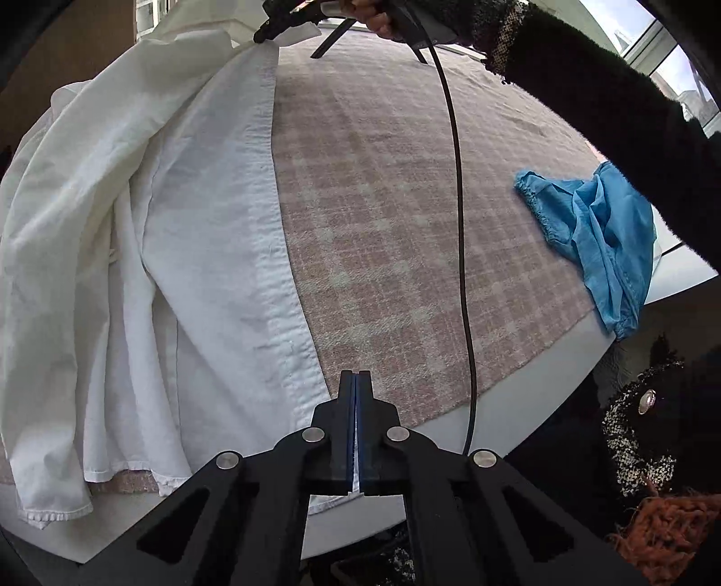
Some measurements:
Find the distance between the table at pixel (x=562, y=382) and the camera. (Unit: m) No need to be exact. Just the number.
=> 0.22
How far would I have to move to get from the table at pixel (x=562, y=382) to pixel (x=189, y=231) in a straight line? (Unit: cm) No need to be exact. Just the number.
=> 37
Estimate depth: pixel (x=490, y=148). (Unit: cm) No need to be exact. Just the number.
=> 32
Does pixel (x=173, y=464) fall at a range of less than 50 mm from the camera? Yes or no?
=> No
